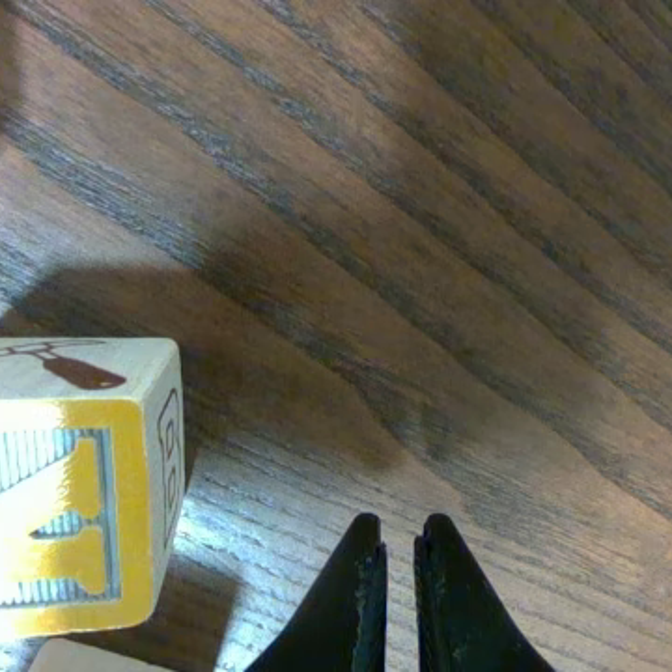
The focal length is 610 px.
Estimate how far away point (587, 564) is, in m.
0.123
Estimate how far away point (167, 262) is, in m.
0.094
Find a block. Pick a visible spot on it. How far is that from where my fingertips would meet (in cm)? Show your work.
Where the fingertips would meet: at (390, 551), depth: about 9.5 cm
Block: at (15, 445), depth: about 6.6 cm
Ahead = object depth - fingertip depth = 6.6 - 9.5 = -2.9 cm
Right of the fingertips: about -4.1 cm
Down from the fingertips: about -2.2 cm
Straight-line distance = sqrt(ahead^2 + right^2 + down^2) = sqrt((-2.9)^2 + (-4.1)^2 + (-2.2)^2) = 5.5 cm
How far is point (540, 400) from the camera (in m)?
0.112
